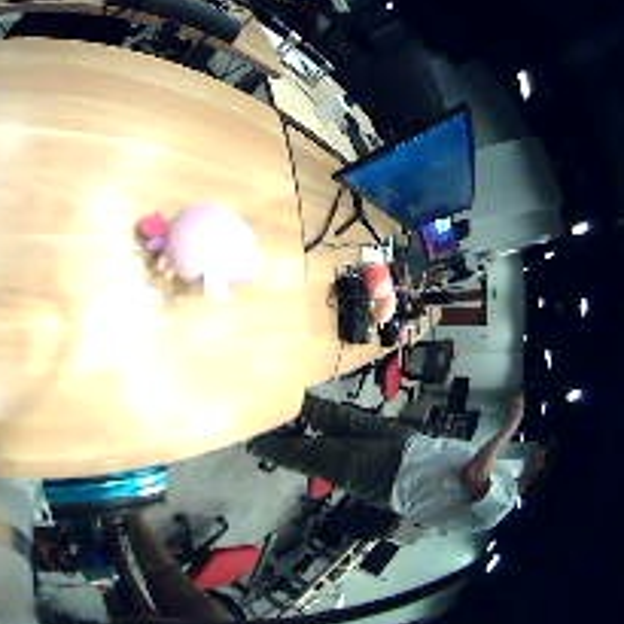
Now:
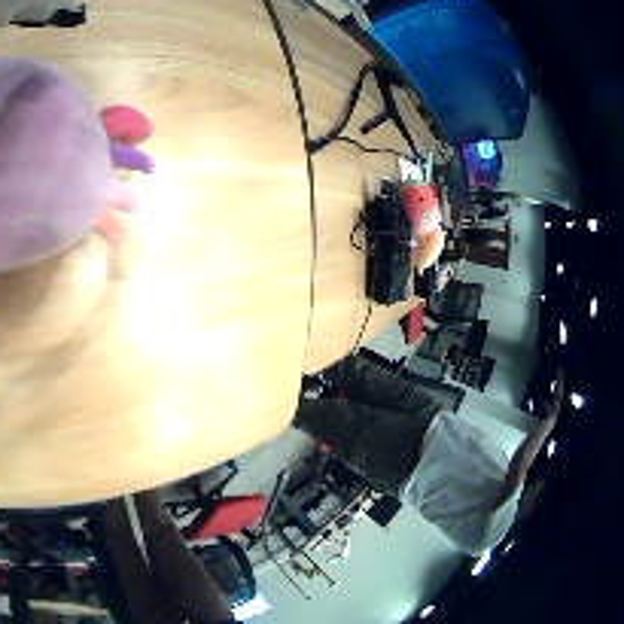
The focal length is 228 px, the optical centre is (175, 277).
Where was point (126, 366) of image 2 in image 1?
[231, 347]
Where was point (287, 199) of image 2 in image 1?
[295, 276]
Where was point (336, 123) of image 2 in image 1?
[319, 232]
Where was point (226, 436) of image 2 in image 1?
[267, 408]
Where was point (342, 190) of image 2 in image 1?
[321, 273]
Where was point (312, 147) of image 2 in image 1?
[305, 247]
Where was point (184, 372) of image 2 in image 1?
[253, 356]
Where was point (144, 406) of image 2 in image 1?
[234, 373]
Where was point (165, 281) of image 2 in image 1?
[250, 307]
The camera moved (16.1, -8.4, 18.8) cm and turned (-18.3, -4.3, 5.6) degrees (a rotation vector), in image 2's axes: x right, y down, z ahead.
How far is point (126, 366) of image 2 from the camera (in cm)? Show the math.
Same point in image 1: (231, 347)
Lens distortion: small
Without the rotation = (231, 347) rotated by (18.3, 4.3, -5.6) degrees = (250, 266)
Shift in x = 250 − 126 = 124 px
Pixels from centre = 250 − 175 = 75 px
Depth = (focal length × move right − pixels from centre × move ahead) / shift = (228 × 16.1 − 75 × 18.8) / 124 = (3670.8 − 1410) / 124 = 2260.8 / 124 = 18.2 cm
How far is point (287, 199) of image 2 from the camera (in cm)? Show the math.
Same point in image 1: (295, 276)
Lens distortion: too large to triangulate
Estimated depth ≈ 20.0 cm
